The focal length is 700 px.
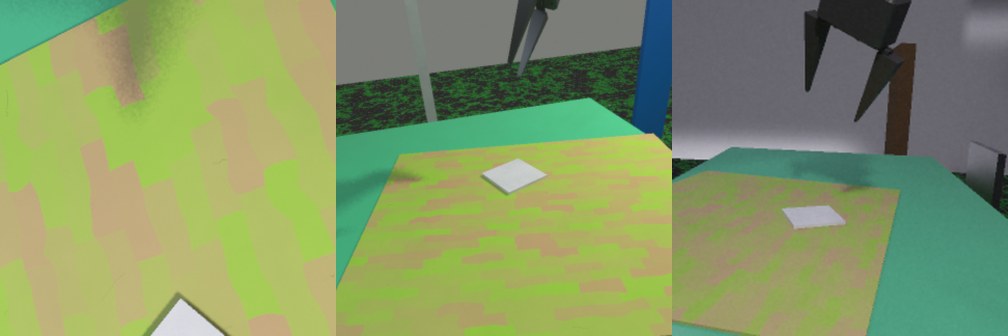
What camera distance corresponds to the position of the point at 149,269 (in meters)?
0.332

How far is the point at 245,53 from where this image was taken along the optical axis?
0.351m

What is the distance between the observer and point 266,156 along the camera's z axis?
1.088 ft

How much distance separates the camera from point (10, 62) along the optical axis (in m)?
0.399

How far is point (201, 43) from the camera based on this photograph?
36.1 cm
